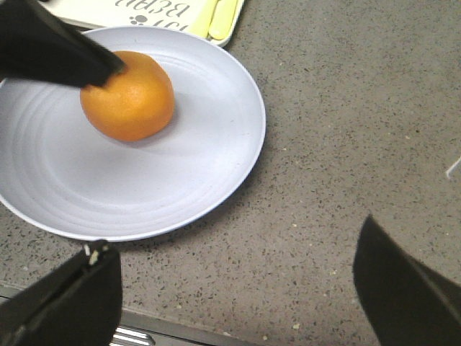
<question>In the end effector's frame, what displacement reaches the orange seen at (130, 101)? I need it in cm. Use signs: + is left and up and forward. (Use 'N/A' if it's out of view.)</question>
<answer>+7.7, +2.2, +16.8</answer>
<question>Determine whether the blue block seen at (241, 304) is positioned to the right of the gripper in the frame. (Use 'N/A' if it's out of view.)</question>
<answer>N/A</answer>
